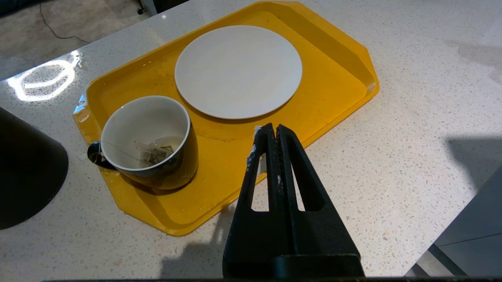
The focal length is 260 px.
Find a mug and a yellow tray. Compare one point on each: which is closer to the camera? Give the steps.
Mug: at (150, 120), depth ≈ 30.1 cm
Yellow tray: at (339, 85), depth ≈ 41.4 cm
Depths: 30.1 < 41.4
Answer: mug
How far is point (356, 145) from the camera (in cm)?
36.0
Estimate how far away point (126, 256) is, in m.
0.289
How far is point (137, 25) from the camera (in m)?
0.497
